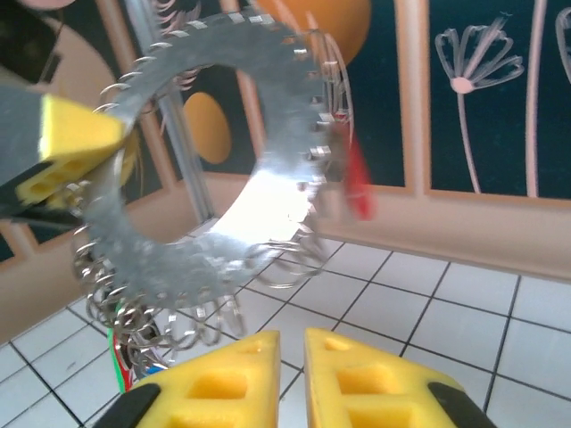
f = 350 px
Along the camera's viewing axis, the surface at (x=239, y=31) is 15.6 centimeters out.
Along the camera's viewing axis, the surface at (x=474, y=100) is 49.7 centimeters out.
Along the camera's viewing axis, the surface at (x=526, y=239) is 53.6 centimeters out.
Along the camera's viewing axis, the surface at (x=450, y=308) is 49.4 centimeters out.
